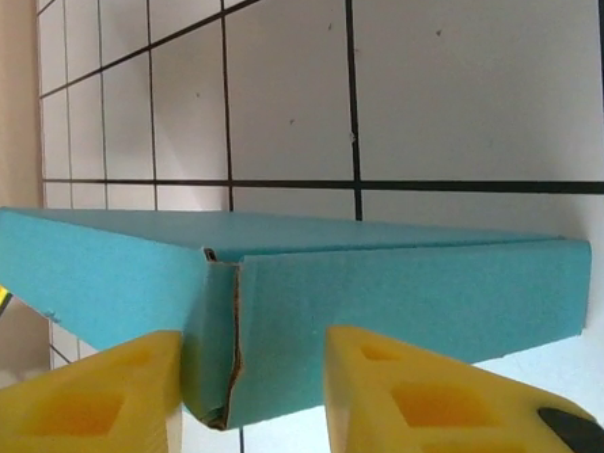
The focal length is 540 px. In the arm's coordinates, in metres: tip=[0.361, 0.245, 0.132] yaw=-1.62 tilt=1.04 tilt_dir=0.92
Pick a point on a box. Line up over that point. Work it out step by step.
Box: pixel (395, 301)
Spot straight below the gripper: (258, 355)
Error right in the picture ≈ 0.000 m
Error up in the picture ≈ 0.004 m
Picture right, in the arm's axes = (cos(yaw), sin(yaw)) = (cos(-1.62), sin(-1.62)) = (-0.049, -0.999)
Picture up, in the arm's axes = (-sin(yaw), cos(yaw)) = (0.999, -0.049)
Move = error right · picture right + error up · picture up = 0.000 · (-0.049, -0.999) + 0.004 · (0.999, -0.049) = (0.004, 0.000) m
Goal = tip + move = (0.361, 0.245) + (0.004, 0.000) = (0.365, 0.245) m
Distance to move = √(0.004² + 0.000²) = 0.004 m
Lined up to begin with (within 0.02 m)? 0.004 < 0.02, so yes
